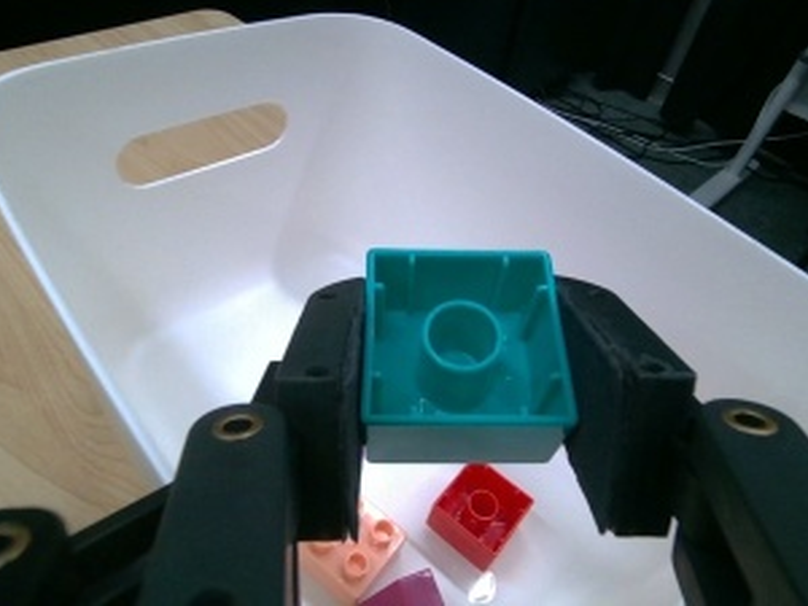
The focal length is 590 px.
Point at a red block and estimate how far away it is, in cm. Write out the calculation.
Position in the image: (483, 505)
Opposite edges: (453, 545), (506, 477)
Size in pixels = √((506 - 453)² + (545 - 477)²) = 86 px
Actual size ≈ 3.5 cm
Depth = focal length · actual size / size in pixels = 590 · 3.5 / 86 = 24.0 cm
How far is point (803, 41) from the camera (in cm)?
160.1
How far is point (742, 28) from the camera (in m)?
1.66
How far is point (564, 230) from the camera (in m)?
0.24
